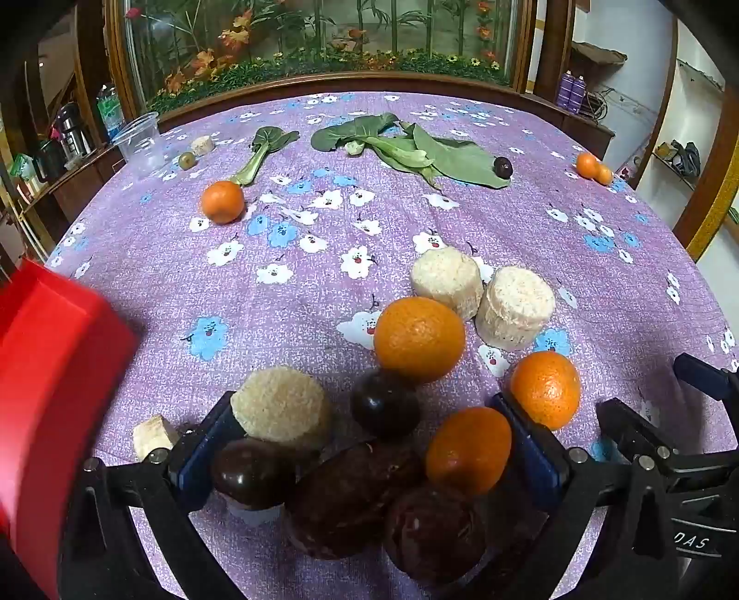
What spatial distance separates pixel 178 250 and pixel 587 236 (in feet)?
1.09

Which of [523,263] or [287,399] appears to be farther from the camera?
[523,263]

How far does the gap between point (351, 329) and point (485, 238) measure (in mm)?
110

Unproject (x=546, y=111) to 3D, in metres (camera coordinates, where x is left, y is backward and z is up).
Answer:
(-0.831, -0.887, 0.934)

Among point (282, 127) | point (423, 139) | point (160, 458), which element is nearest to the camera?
point (160, 458)

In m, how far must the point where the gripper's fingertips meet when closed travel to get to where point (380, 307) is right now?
0.04

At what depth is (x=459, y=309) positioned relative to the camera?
0.382 feet

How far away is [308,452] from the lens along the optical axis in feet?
0.29

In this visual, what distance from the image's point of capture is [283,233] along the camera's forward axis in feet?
0.57

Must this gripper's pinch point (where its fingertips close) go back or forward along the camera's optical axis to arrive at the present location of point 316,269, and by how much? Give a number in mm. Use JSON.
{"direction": "forward", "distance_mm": 25}

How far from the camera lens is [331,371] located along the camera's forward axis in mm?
121

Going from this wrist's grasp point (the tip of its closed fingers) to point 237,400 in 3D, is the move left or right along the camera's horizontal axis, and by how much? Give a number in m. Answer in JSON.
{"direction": "left", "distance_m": 0.046}

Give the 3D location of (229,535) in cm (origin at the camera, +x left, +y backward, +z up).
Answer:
(5.5, -7.6, -8.9)

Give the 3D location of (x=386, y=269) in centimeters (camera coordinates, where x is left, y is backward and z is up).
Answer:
(-1.0, -15.4, 2.3)

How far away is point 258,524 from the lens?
0.08 metres

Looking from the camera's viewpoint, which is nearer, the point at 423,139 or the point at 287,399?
the point at 287,399

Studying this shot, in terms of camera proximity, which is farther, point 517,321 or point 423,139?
point 423,139

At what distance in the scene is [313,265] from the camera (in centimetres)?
15.7

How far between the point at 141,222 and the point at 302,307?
0.21 metres

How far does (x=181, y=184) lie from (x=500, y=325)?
32.4 centimetres

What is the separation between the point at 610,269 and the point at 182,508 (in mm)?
283

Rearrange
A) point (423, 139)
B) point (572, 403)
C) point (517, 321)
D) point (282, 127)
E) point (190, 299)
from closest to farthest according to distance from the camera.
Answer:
point (572, 403) < point (517, 321) < point (190, 299) < point (423, 139) < point (282, 127)

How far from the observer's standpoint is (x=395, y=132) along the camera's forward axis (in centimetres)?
29.5

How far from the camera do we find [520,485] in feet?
0.29

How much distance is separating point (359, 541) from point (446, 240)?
0.535 ft

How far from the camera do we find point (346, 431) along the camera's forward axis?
0.11 meters

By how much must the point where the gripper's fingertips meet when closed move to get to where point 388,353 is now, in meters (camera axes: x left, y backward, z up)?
(-0.007, 0.029, 0.019)
